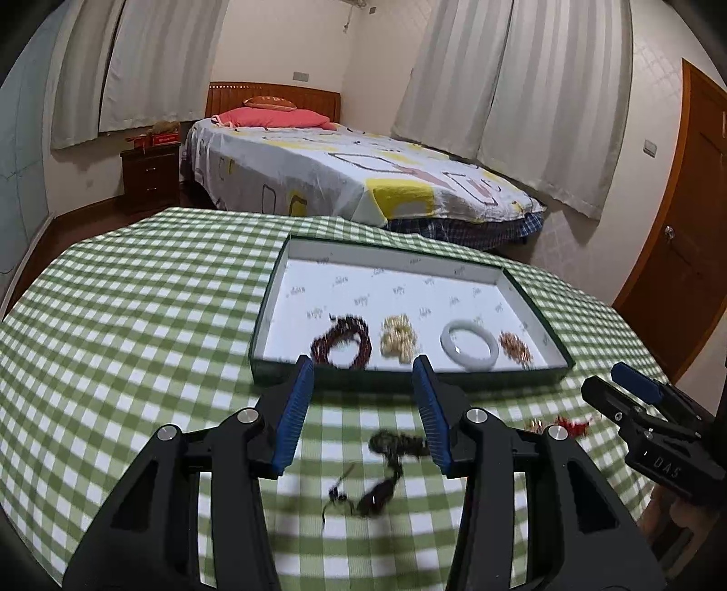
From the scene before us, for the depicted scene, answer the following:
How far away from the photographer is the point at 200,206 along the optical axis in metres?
1.695

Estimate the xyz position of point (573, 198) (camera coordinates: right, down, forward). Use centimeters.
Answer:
(123.5, -56.0, 124.3)

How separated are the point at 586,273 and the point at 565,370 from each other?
1621mm

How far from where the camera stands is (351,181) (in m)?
0.559

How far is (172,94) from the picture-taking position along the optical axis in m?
1.354

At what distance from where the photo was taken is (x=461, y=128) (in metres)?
1.592

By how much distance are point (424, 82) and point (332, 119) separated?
3.867ft

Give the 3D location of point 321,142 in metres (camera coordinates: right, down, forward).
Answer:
(-0.172, -0.613, 1.018)

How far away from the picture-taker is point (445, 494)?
157 millimetres

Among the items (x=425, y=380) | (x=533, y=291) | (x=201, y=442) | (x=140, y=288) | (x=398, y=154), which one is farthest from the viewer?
(x=398, y=154)

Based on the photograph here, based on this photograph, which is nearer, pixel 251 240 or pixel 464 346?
pixel 464 346

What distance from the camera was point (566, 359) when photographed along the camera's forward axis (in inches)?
10.18

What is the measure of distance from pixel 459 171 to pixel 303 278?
1188 millimetres

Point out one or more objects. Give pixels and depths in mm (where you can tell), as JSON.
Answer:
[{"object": "gold brooch", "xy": [515, 348], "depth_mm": 292}, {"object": "dark necklace", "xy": [379, 496]}, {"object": "dark red bead bracelet", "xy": [341, 348]}, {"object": "pale jade bangle", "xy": [469, 349]}, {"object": "shallow white tray", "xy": [395, 257], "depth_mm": 387}]

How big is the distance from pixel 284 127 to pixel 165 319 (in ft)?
6.429

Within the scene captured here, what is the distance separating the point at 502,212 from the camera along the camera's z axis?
1061 millimetres

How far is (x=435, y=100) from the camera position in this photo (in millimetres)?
1654

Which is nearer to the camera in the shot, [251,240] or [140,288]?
[140,288]
